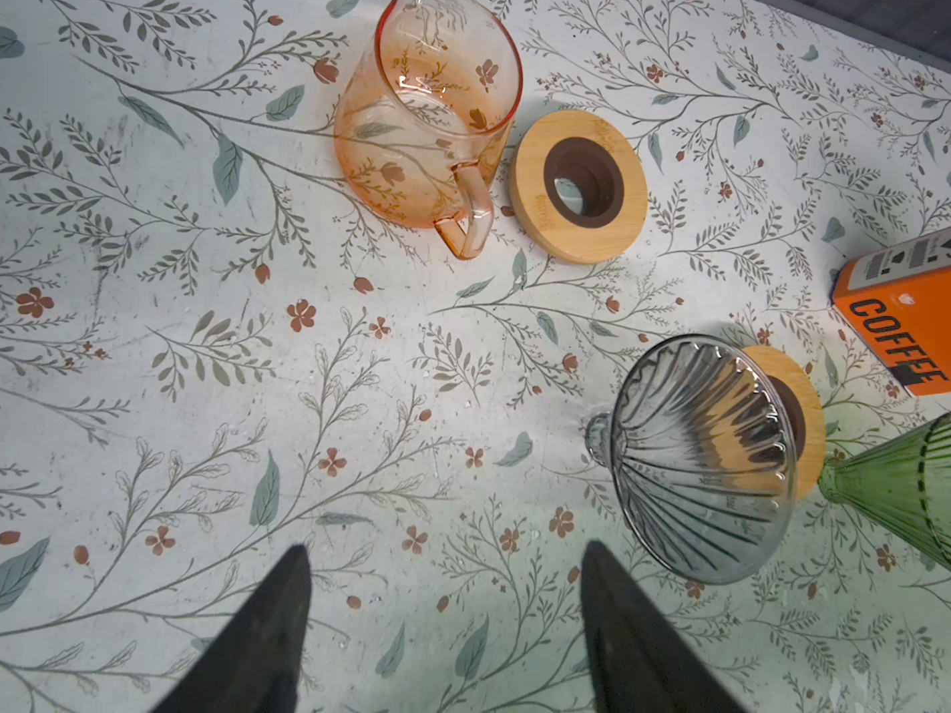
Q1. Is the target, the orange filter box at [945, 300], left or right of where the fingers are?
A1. Going by the photo, right.

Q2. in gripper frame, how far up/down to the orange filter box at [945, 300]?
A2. For the arm to point straight at the orange filter box at [945, 300], its up/down shift in the gripper's own frame is 4.9 cm down.

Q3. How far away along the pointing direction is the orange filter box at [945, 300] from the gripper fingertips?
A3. The orange filter box at [945, 300] is 22.5 cm ahead.

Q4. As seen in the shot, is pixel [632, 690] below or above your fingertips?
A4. In the shot, pixel [632, 690] is below the fingertips.

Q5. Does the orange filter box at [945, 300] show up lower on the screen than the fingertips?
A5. No.

